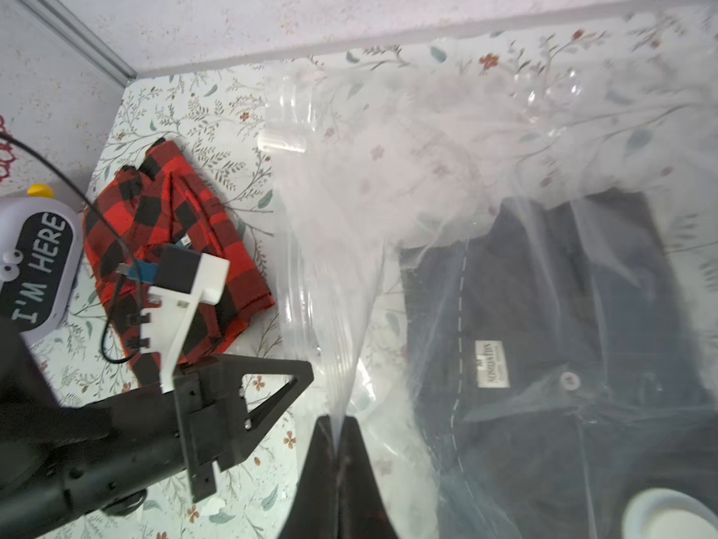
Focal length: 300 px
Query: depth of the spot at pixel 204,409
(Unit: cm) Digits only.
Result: 17.0
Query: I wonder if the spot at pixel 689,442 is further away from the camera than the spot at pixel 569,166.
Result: No
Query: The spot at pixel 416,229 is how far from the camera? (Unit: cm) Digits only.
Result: 31.1
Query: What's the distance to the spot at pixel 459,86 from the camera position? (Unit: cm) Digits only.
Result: 33.9
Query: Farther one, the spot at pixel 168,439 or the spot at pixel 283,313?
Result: spot at pixel 283,313
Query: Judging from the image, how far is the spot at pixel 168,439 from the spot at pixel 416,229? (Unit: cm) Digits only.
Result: 25.7
